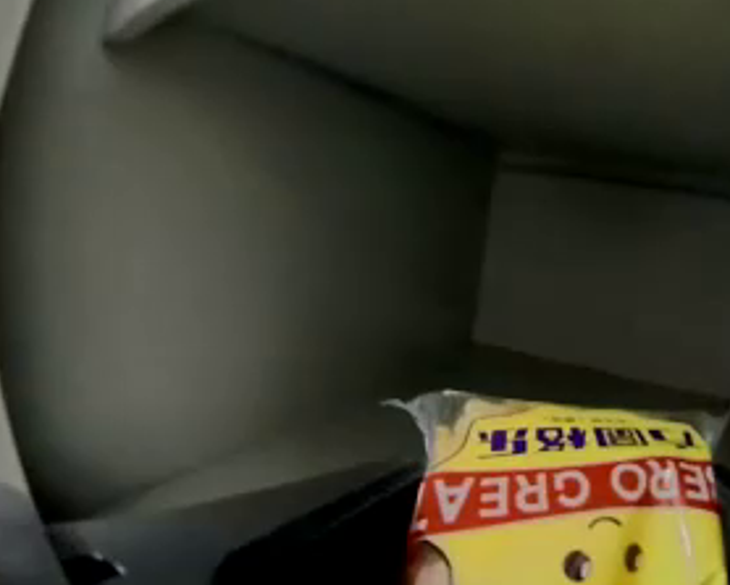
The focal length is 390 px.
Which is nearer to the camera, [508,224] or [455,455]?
[455,455]

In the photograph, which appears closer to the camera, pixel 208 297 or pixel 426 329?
pixel 208 297

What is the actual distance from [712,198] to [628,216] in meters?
0.082

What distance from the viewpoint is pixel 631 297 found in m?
0.311

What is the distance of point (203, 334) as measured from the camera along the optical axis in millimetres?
212

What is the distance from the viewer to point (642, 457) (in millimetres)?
68

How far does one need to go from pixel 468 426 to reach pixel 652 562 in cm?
5.1

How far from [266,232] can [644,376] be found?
34.4 cm

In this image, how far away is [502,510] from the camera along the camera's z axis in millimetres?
73

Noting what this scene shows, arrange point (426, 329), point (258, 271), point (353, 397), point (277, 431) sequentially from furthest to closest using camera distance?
point (426, 329) → point (353, 397) → point (277, 431) → point (258, 271)

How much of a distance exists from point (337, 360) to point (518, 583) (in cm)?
23.0

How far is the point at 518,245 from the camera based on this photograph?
0.386 m

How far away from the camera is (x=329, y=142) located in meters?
0.236

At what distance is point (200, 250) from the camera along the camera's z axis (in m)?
0.199

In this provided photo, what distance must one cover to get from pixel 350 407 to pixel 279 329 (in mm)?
93

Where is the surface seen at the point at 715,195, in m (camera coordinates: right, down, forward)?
(0.291, -0.087, 0.241)

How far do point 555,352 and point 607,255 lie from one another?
4.63 inches

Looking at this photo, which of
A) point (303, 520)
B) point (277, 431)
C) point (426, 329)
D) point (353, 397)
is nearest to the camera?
point (303, 520)

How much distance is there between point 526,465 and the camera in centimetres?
7.8

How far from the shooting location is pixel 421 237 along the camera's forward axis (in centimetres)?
32.9

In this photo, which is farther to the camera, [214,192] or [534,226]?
[534,226]

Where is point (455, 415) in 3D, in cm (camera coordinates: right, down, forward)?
(2.1, 3.1, 9.7)

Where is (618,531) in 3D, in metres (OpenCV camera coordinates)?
(0.045, 0.050, 0.061)
